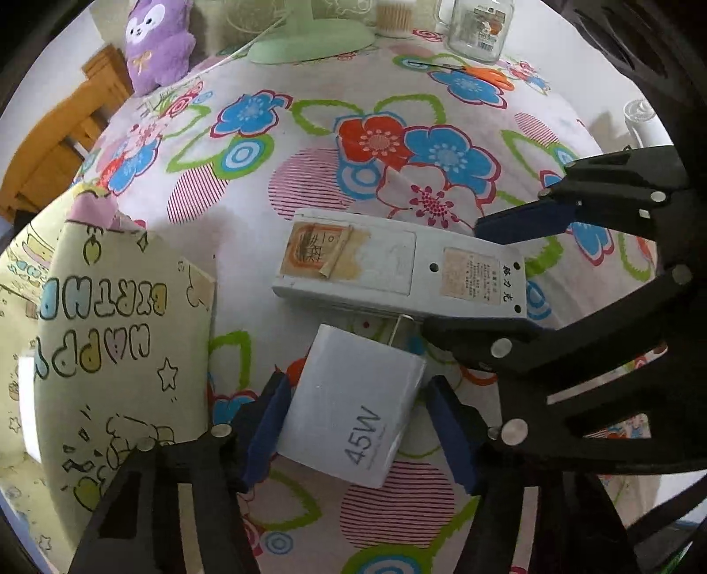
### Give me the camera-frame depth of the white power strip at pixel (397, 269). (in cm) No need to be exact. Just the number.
12

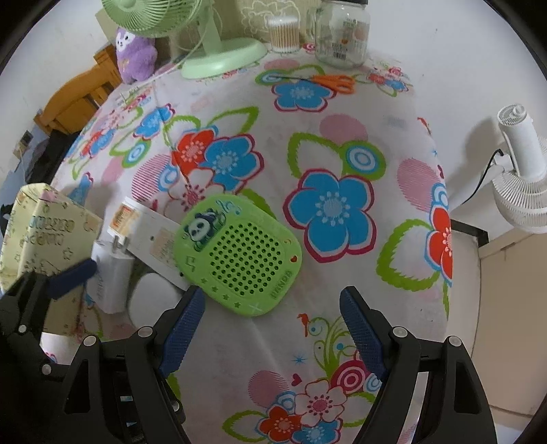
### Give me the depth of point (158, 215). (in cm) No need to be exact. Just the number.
17

